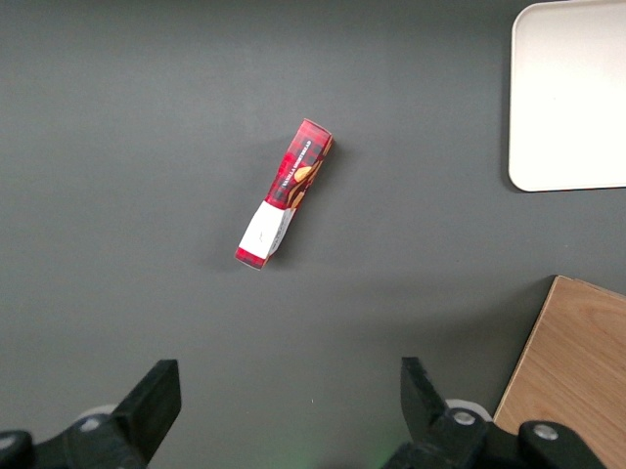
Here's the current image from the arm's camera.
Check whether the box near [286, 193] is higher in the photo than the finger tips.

yes

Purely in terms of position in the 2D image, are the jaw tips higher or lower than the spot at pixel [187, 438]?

higher

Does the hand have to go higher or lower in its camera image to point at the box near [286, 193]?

up

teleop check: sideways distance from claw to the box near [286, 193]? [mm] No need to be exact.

27 mm left

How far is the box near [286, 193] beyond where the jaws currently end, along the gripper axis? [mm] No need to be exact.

~379 mm

